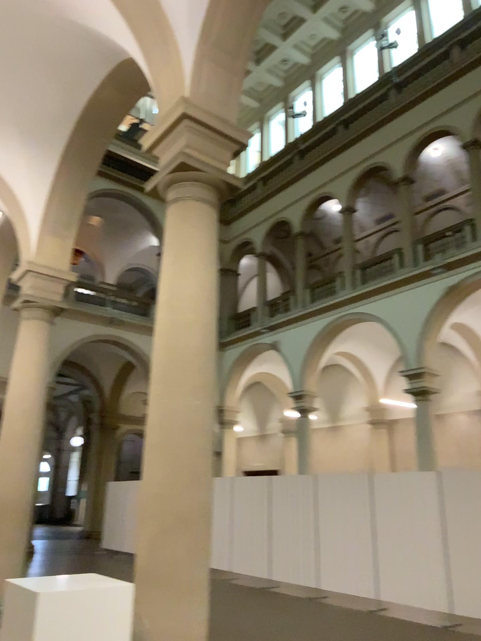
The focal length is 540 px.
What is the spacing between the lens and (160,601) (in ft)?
11.6

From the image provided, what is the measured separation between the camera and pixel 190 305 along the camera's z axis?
424 cm

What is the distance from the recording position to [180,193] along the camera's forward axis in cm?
455

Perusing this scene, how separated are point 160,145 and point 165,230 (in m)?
0.91

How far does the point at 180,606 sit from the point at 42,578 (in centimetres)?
93

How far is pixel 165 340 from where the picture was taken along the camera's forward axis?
412 cm

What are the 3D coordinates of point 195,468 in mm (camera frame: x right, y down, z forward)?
(-330, 1071, 3844)

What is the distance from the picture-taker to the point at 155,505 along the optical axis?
3705 millimetres

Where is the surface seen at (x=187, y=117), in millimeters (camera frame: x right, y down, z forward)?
(-478, -1793, 4785)

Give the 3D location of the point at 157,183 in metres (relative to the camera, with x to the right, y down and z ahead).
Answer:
(-0.73, -1.19, 4.70)

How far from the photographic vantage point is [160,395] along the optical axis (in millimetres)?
3967

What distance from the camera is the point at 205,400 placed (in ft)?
13.4

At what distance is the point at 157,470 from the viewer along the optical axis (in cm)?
379

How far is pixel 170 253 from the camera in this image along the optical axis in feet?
14.4
